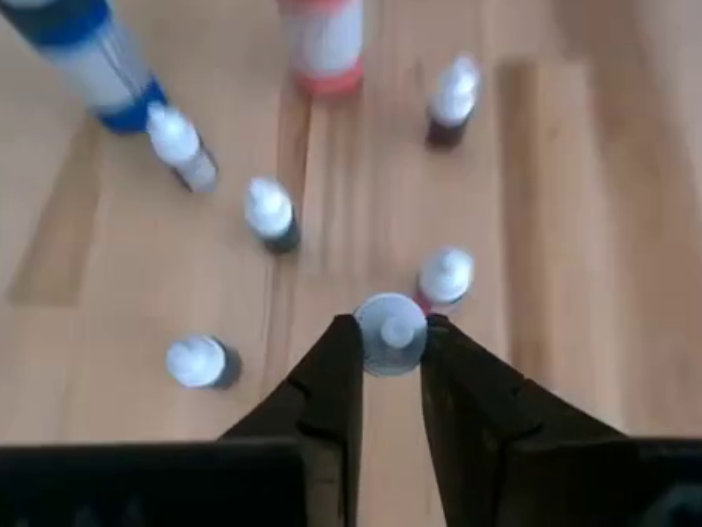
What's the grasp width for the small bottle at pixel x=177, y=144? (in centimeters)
1.7 centimeters
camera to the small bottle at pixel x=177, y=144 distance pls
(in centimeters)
19.5 centimeters
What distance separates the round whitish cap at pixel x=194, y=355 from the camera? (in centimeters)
16.3 centimeters
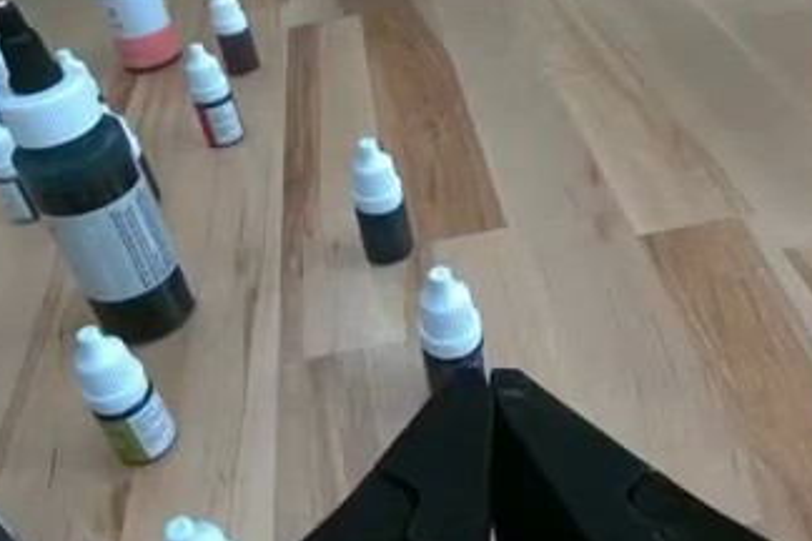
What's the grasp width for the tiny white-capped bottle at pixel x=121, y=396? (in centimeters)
1.7 centimeters
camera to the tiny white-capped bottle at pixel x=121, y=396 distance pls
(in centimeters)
22.9 centimeters
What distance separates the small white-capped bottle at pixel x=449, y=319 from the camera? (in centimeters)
22.3 centimeters
